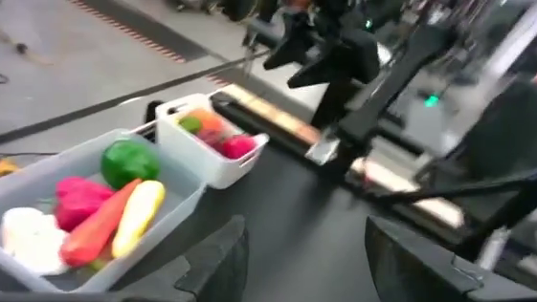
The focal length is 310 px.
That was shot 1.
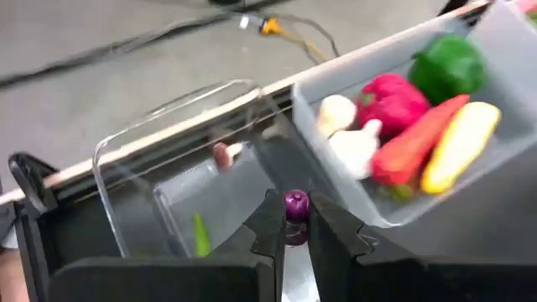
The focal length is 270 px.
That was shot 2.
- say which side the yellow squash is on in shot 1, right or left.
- Left
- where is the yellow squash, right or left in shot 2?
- Right
